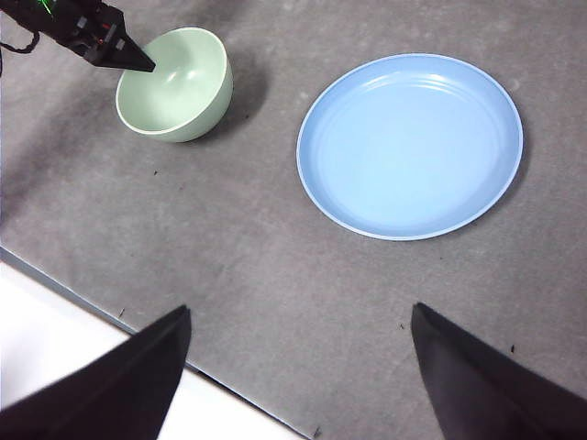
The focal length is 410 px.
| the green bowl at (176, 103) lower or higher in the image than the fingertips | Higher. |
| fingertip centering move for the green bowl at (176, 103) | 6 in to the left and 1 in up. |
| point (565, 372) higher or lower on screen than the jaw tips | Lower. |
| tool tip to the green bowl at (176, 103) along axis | 16 in. |
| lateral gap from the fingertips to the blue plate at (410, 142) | 4 in to the right. |
